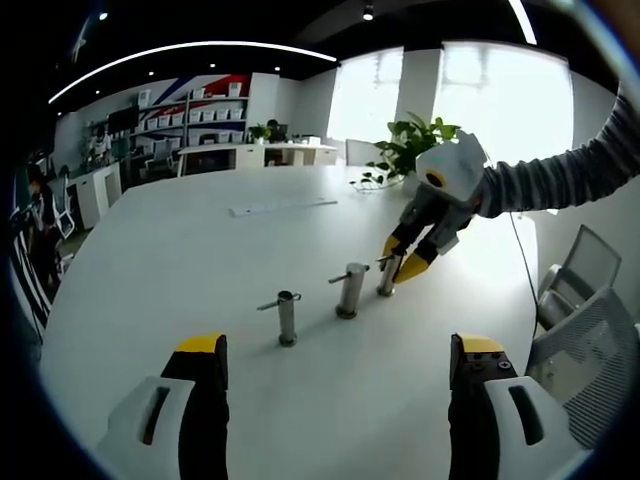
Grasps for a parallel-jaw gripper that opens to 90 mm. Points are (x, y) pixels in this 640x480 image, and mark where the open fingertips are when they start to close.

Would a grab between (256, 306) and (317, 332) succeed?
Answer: Yes

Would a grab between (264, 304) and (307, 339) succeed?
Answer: Yes

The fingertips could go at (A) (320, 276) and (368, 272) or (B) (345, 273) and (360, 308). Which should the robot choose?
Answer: B

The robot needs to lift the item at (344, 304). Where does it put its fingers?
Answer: [[341, 273], [365, 307]]

